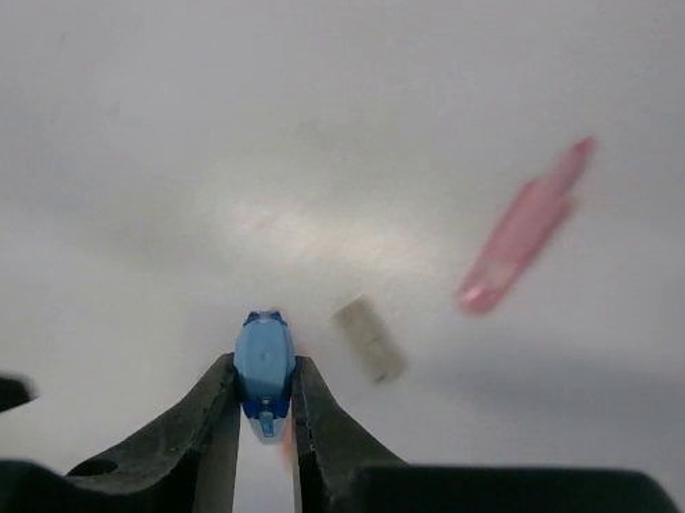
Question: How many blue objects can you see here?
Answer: There is one blue object.

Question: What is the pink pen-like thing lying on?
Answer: It is lying on a pale, whitish surface.

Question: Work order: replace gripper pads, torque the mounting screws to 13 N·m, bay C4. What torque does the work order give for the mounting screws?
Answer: The work order gives a torque of 13 N·m.

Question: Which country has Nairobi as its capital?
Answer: Kenya

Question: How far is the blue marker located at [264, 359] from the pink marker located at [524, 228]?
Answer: About 9.0 inches.

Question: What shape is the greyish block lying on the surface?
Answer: It is a rectangular block.

